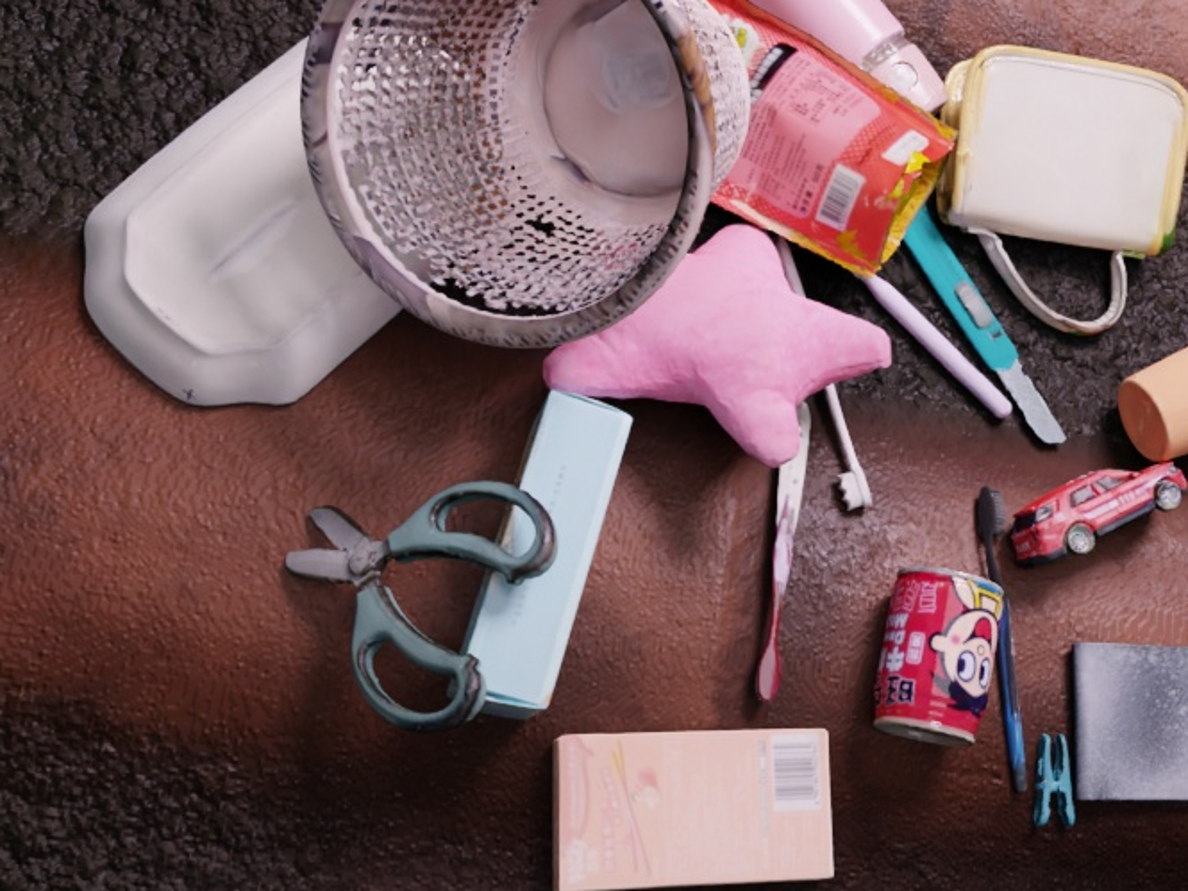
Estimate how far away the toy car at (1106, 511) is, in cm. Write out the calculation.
Edge pixels: (1013, 554), (1180, 469)
Real span parallel to the image plane ≈ 11.8 cm
Span in pixels = √((1180 - 1013)² + (554 - 469)²) = 187 px
Focal length ≈ 1640 px
Depth = focal length × real span / span in pixels = 1640 × 11.8 / 187 = 103.5 cm
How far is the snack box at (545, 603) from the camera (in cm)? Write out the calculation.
Edge pixels: (589, 399), (494, 715)
Real span parallel to the image plane ≈ 18.4 cm
Span in pixels = √((589 - 494)² + (715 - 399)²) = 330 px
Depth = focal length × real span / span in pixels = 1640 × 18.4 / 330 = 91.4 cm
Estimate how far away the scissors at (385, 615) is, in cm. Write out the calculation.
Edge pixels: (283, 561), (553, 561)
Real span parallel to the image plane ≈ 14.2 cm
Span in pixels = 553 - 283 = 270 px
Depth = focal length × real span / span in pixels = 1640 × 14.2 / 270 = 86.3 cm
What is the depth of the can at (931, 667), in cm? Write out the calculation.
Edge pixels: (938, 569), (939, 743)
Real span parallel to the image plane ≈ 10.3 cm
Span in pixels = √((939 - 938)² + (743 - 569)²) = 174 px
Depth = focal length × real span / span in pixels = 1640 × 10.3 / 174 = 97.1 cm
